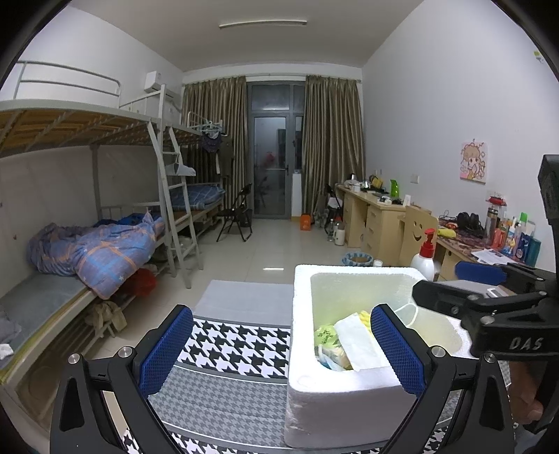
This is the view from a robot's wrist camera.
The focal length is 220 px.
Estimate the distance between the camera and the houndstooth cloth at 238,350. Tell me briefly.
Roughly 0.33 metres.
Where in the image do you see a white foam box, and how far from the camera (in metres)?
350,394, 0.11 metres
